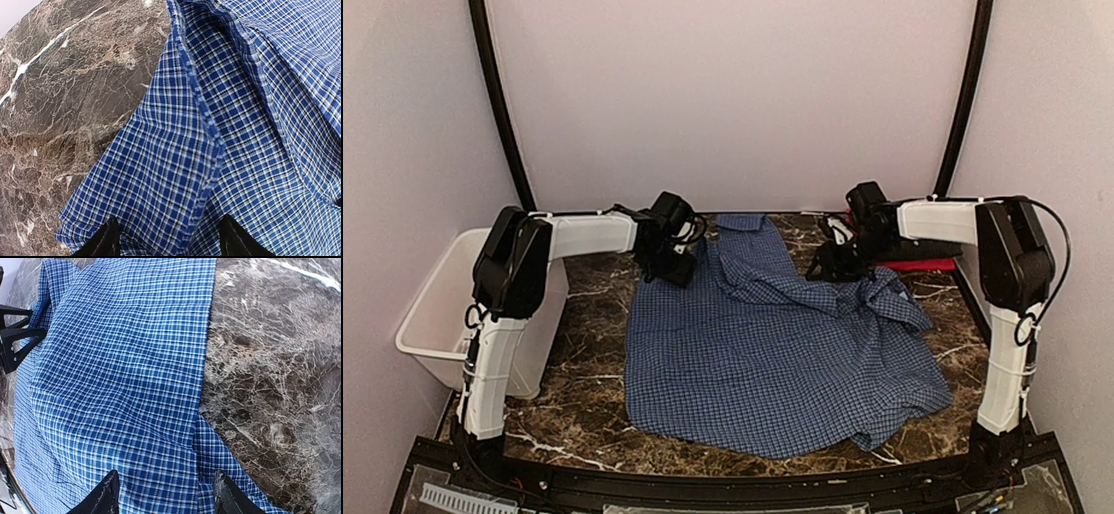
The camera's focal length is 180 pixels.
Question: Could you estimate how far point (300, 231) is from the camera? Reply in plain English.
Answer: From the lens, point (300, 231) is about 8.6cm away.

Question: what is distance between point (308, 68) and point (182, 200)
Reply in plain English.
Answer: Between point (308, 68) and point (182, 200), the distance is 9.2cm.

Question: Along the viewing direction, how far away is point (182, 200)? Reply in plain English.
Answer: Seen from the camera, point (182, 200) lies at a depth of 7.5cm.

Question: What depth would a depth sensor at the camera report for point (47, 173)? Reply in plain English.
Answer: The z-distance from the camera to point (47, 173) is 11.9cm.

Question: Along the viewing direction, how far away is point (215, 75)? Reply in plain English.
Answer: Point (215, 75) appears at a camera distance of 8.9cm.

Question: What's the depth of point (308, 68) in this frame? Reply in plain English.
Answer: From the lens, point (308, 68) is about 7.1cm away.

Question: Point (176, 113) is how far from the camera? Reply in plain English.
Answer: Point (176, 113) lies at roughly 8.2cm from the camera.

